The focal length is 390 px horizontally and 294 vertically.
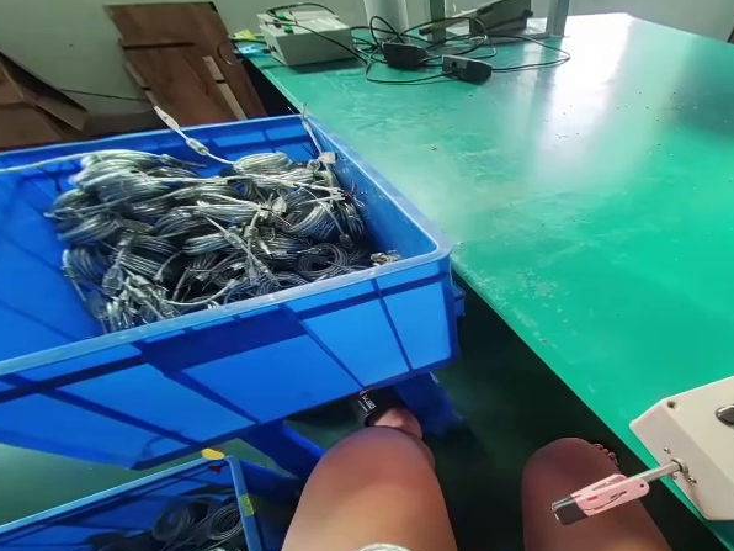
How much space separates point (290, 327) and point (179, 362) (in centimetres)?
9.2

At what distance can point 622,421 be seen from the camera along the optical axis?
22.3 centimetres

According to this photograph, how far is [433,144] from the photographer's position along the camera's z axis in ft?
2.10

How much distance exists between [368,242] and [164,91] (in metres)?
2.18

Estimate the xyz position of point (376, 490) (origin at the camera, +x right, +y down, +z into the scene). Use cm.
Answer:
(0.2, 22.6, 28.6)

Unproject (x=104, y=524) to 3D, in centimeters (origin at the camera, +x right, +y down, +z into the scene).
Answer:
(-51.0, 65.6, 83.8)

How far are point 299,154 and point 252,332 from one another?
1.583 feet

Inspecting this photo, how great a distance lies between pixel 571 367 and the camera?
27.1 centimetres

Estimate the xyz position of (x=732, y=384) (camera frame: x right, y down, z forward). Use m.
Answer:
(0.219, 0.083, 0.177)

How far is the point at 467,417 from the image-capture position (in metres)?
0.89

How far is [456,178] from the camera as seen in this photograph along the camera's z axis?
553 millimetres

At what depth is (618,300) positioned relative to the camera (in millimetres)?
321

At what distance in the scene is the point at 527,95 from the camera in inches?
30.17

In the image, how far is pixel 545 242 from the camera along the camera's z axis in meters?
0.41

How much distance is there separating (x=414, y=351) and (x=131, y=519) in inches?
32.84

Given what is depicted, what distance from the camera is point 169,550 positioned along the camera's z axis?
79.4 centimetres

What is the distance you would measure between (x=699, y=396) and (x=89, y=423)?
50.2 centimetres
